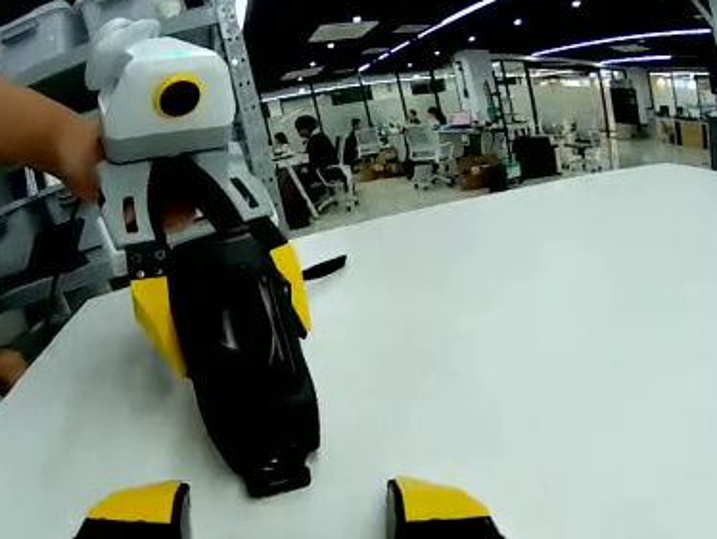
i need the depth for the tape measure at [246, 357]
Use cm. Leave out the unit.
13.6
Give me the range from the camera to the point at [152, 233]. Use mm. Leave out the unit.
185
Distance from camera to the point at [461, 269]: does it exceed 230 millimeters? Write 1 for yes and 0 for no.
1
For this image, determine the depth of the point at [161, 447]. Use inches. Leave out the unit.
6.2
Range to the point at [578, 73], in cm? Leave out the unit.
491.6
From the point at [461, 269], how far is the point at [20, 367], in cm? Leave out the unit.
78.1
